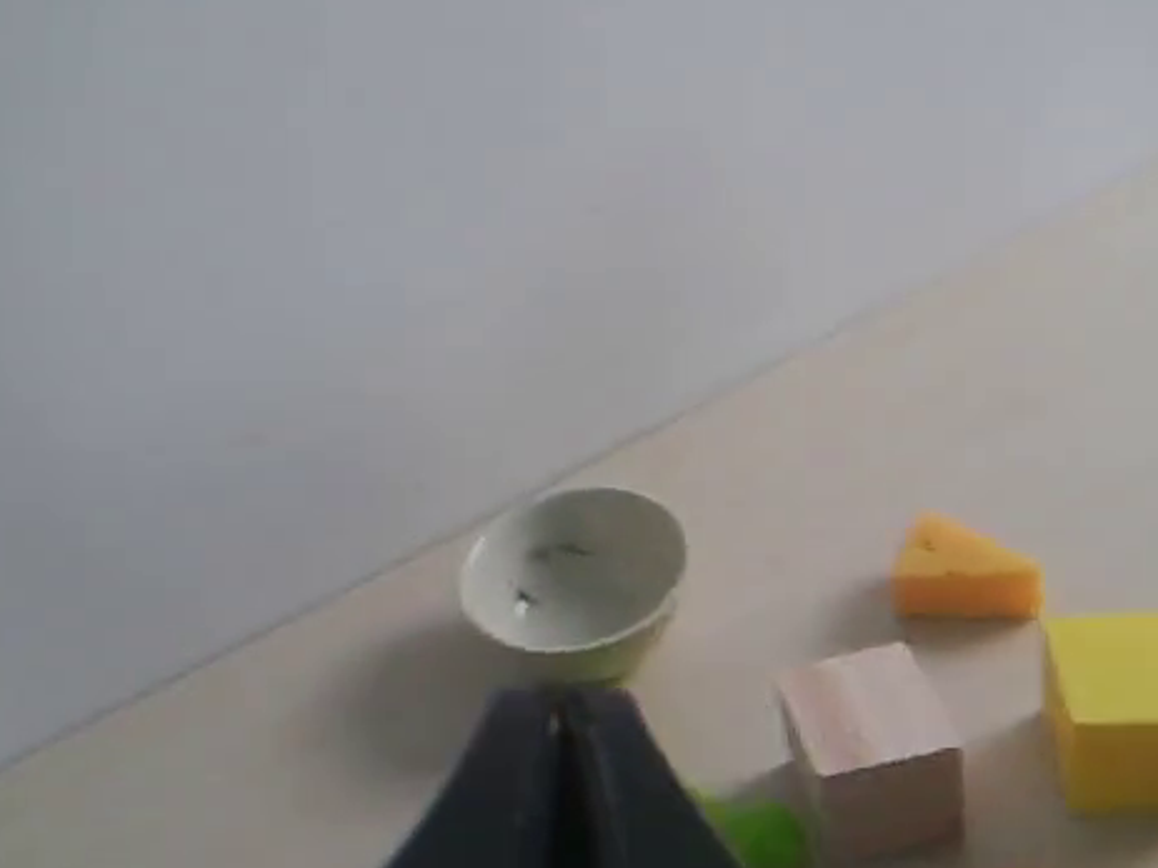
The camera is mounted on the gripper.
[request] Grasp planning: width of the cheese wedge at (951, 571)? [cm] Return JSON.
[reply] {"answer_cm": 4.6}
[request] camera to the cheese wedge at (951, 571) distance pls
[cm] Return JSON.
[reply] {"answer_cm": 63.0}
